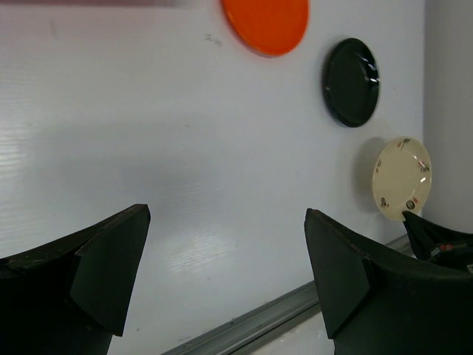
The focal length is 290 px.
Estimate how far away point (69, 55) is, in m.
0.279
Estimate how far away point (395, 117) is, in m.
0.612
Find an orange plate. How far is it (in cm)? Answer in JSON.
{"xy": [271, 26], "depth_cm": 40.2}
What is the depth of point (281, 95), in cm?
43.2
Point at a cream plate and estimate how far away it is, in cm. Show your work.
Pixel: (403, 168)
Edges: (402, 137), (402, 220)
Size in the image = 220 - 137 = 83 px
True size ≈ 15.1 cm
Distance = focal length * true size / size in the image = 290 * 15.1 / 83 = 52.8 cm
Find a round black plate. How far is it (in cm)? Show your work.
Pixel: (350, 73)
Edges: (351, 38), (351, 126)
Size in the image = 126 - 38 = 88 px
True size ≈ 14.8 cm
Distance = focal length * true size / size in the image = 290 * 14.8 / 88 = 48.8 cm
